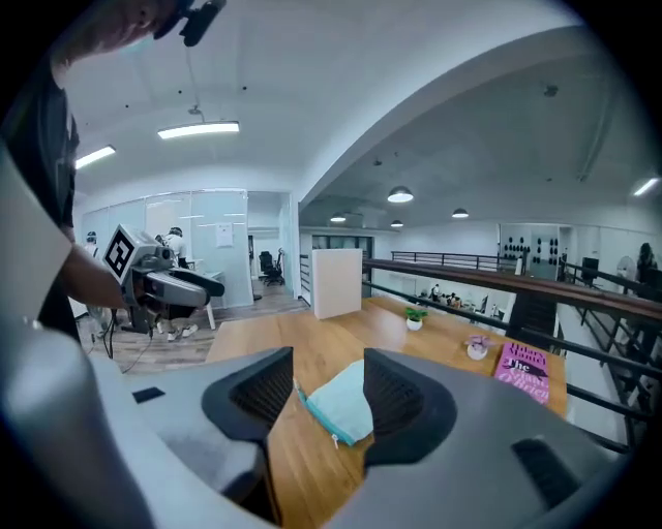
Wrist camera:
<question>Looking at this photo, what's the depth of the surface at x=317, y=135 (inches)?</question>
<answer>About 81.7 in.</answer>
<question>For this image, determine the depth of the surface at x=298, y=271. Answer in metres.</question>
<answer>About 3.298 m.</answer>
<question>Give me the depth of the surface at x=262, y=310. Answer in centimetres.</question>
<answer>About 274.2 cm.</answer>
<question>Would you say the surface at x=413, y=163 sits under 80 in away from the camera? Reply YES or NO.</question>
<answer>NO.</answer>
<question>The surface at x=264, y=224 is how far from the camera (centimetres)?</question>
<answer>About 464.8 cm.</answer>
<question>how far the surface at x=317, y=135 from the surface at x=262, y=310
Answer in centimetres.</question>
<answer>About 320.3 cm.</answer>
